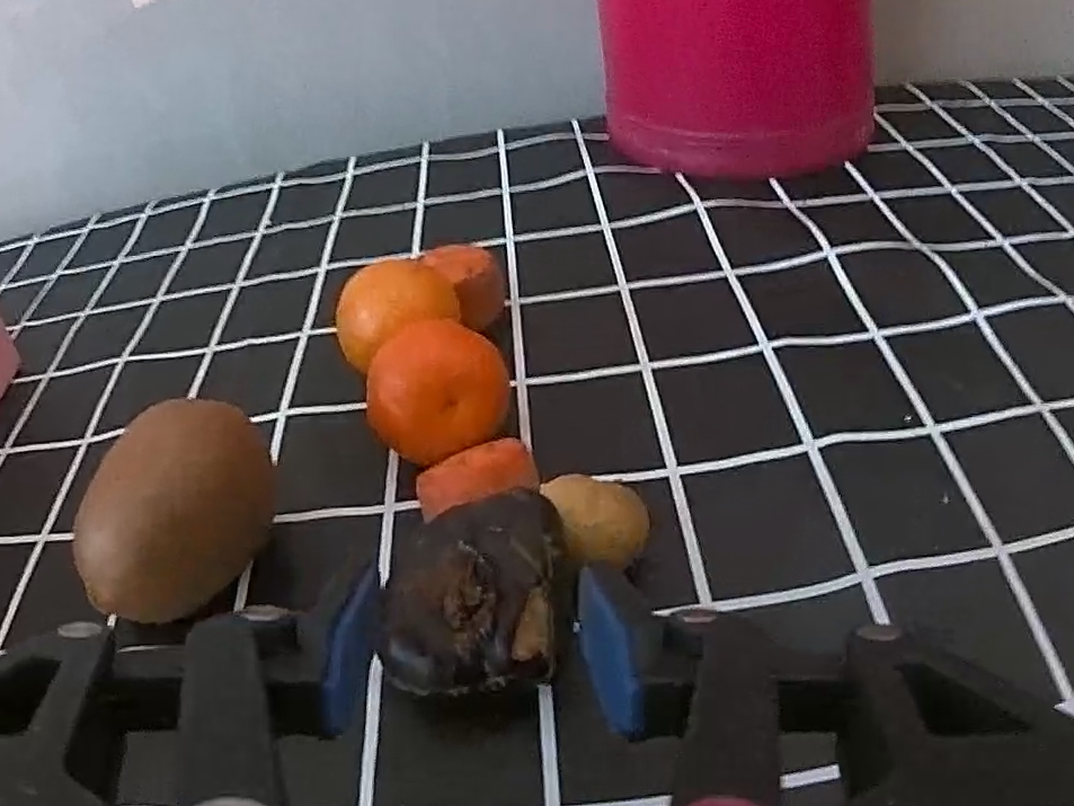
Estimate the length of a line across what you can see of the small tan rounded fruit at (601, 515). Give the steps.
Physical size ≈ 2.3 cm
Edge pixels: (580, 474), (627, 565)
Apparent size = sqrt((627 - 580)^2 + (565 - 474)^2) = 102 px
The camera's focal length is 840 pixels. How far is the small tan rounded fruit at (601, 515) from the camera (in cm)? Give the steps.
Depth = focal length * physical size / apparent size = 840 * 2.3 / 102 = 18.9 cm
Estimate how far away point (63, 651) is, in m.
0.08
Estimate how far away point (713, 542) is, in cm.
19.8
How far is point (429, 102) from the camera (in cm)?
43.8
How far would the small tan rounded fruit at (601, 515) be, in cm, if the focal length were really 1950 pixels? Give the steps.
Depth = focal length * physical size / apparent size = 1950 * 2.3 / 102 = 44.0 cm
